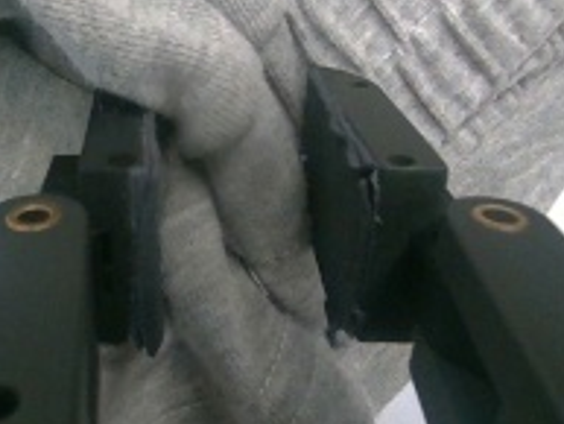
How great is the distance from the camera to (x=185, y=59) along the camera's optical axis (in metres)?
0.079

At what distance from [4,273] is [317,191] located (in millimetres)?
46

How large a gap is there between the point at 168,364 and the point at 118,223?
0.090ft

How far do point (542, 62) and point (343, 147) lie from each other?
0.160ft

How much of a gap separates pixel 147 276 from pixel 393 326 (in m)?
0.031

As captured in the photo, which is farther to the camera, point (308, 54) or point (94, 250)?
point (308, 54)

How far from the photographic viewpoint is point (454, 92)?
101 millimetres

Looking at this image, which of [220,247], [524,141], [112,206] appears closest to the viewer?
[112,206]

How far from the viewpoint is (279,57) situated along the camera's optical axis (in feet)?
0.302

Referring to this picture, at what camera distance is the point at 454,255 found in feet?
0.231

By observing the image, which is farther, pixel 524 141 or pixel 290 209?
pixel 524 141

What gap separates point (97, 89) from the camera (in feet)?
0.289

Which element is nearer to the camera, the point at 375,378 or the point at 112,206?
the point at 112,206

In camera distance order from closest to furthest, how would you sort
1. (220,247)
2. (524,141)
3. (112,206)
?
1. (112,206)
2. (220,247)
3. (524,141)

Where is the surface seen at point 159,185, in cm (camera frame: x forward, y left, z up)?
(8.6, 1.7, 0.4)

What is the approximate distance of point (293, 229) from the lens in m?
0.094

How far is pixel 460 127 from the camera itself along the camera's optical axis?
0.349ft

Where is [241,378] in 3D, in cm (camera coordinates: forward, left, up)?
(8.9, 0.6, -2.3)

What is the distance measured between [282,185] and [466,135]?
0.035 metres

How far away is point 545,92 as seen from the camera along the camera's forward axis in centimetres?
11.5

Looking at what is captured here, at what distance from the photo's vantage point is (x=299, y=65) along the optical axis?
95 mm

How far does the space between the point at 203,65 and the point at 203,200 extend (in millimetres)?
20

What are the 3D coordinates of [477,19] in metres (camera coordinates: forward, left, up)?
(0.097, -0.028, 0.029)
